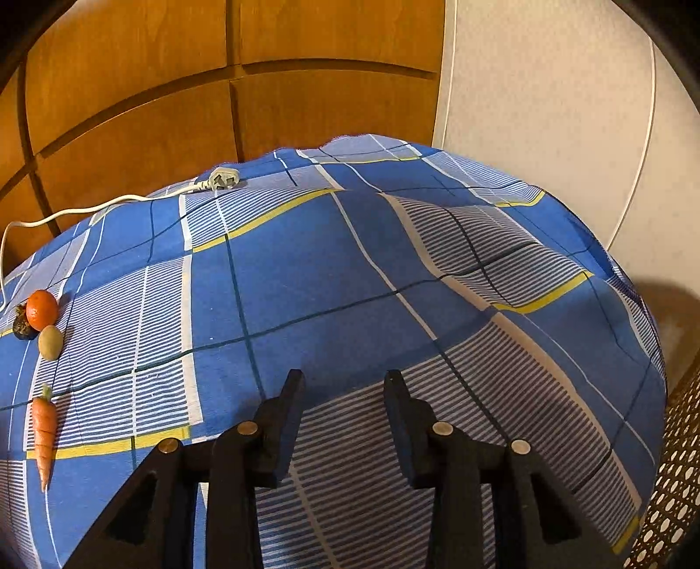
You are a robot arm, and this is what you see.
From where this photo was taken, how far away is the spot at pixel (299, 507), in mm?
85 mm
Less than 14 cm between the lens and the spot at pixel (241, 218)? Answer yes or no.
no
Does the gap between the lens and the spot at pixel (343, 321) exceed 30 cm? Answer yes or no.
no
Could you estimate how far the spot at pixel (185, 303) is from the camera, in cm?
15.9 cm
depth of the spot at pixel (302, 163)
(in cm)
33.0 cm
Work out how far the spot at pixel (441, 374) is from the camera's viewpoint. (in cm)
13.0 cm
